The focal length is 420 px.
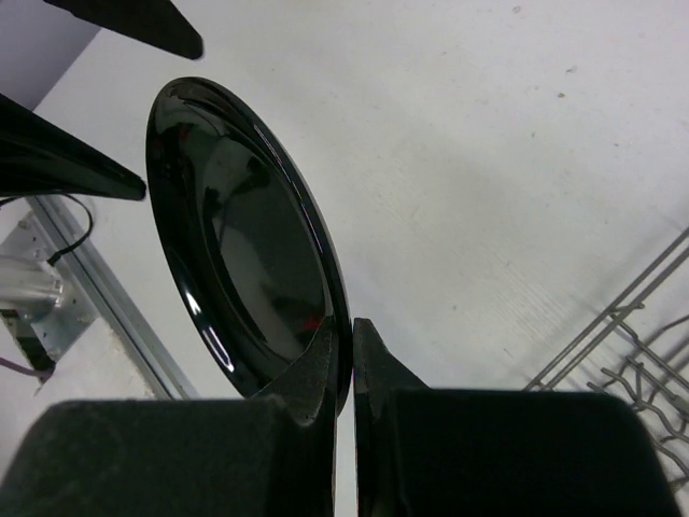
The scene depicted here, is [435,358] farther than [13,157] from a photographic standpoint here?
Yes

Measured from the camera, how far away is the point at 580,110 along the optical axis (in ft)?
1.300

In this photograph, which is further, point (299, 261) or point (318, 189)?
point (318, 189)

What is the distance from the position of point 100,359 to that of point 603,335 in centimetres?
54.3

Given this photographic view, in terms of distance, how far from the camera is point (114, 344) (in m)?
0.504

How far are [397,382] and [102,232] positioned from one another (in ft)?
1.865

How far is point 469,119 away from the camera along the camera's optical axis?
1.399 ft

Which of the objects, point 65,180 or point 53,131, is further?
point 65,180

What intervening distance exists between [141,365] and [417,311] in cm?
32.6

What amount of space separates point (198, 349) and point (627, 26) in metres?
0.544

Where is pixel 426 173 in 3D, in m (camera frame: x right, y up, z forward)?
(0.078, 0.089, 0.430)

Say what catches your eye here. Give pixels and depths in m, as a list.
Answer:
- black plate (242, 226): 0.194 m

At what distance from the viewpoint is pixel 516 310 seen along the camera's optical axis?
0.386m

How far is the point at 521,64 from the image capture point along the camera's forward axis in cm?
42.0

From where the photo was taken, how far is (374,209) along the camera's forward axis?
44.1 centimetres

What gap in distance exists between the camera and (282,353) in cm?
20.4

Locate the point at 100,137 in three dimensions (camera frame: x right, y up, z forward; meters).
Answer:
(-0.341, 0.170, 0.573)

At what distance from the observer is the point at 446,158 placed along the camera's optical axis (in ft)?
1.402
